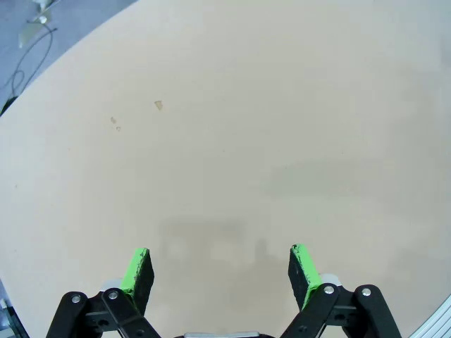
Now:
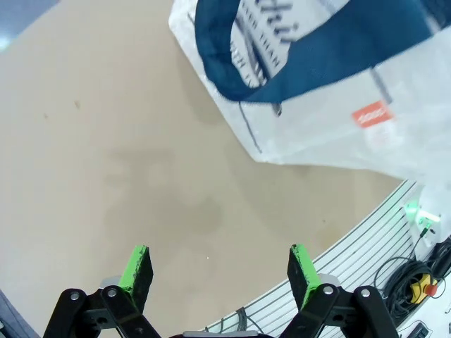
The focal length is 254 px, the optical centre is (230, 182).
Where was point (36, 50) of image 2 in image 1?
[105, 44]
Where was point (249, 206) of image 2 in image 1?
[385, 229]
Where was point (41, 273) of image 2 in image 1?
hidden
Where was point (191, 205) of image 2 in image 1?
[314, 231]
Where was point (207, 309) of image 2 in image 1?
out of view
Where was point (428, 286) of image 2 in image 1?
out of view
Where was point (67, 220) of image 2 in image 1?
[133, 249]
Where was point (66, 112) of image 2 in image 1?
[143, 108]
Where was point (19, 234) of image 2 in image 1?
[63, 263]
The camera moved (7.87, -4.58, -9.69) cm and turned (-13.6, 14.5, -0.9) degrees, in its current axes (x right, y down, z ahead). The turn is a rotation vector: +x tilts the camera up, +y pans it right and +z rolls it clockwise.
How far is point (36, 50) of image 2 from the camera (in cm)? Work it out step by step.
In image 1: (105, 44)
Lens distortion: too large to triangulate
Depth ~ 28.7 cm
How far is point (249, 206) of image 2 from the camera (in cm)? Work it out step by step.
In image 1: (385, 229)
Lens distortion: too large to triangulate
Depth ~ 39.0 cm
